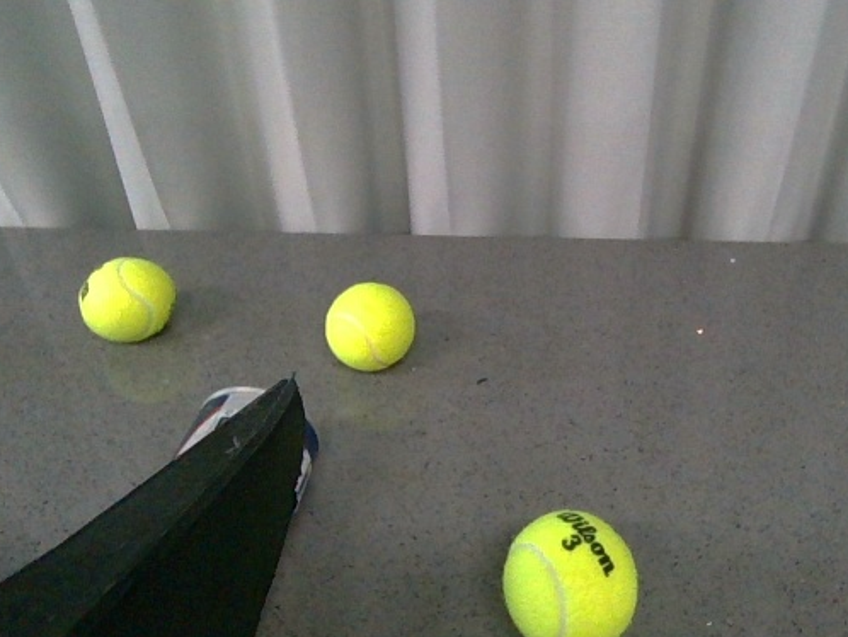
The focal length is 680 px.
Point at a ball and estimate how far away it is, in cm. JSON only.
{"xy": [569, 574], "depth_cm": 30.9}
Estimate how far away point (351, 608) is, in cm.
36.1
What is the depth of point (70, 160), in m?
0.704
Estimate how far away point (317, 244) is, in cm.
69.1
